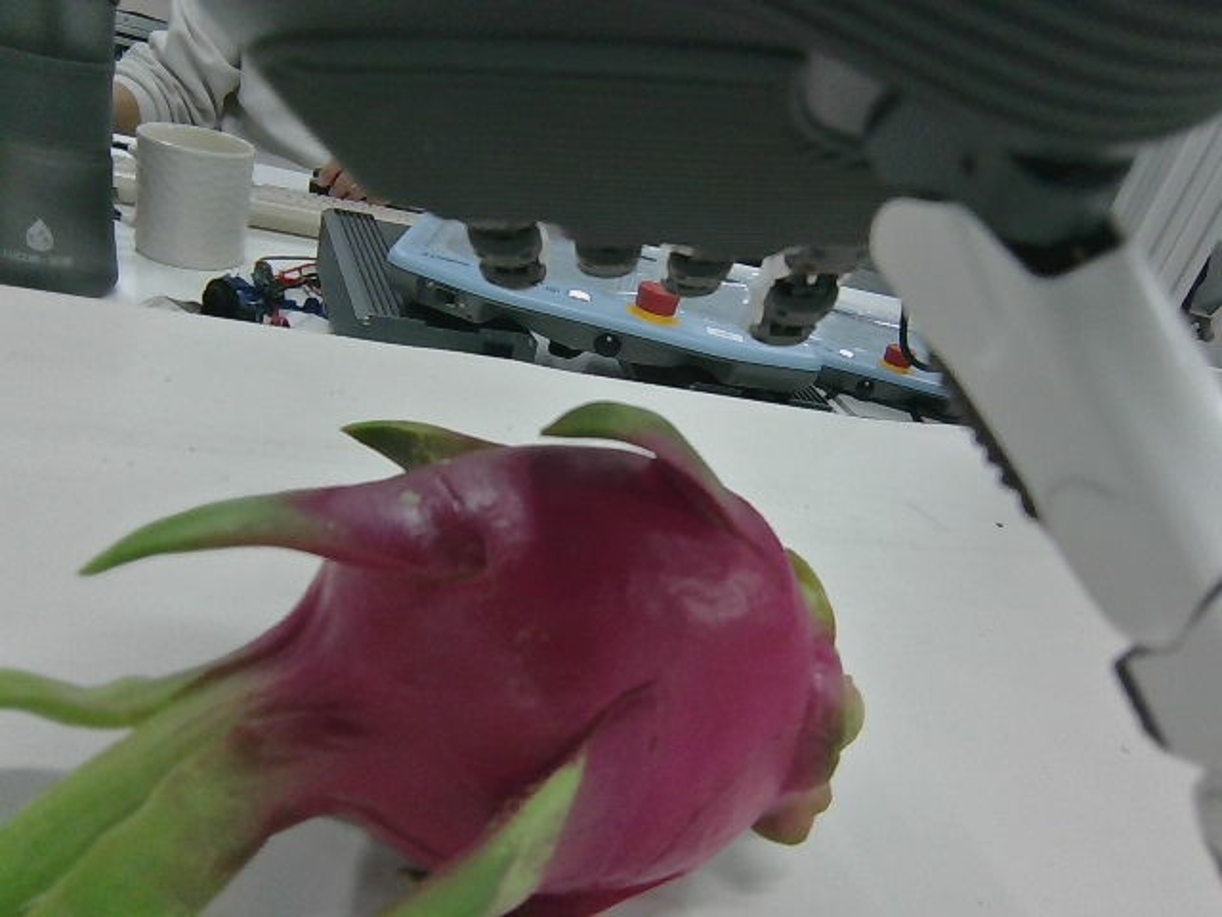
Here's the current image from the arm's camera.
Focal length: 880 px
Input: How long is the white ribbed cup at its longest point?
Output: 0.119 meters
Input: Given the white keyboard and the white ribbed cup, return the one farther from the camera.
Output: the white keyboard
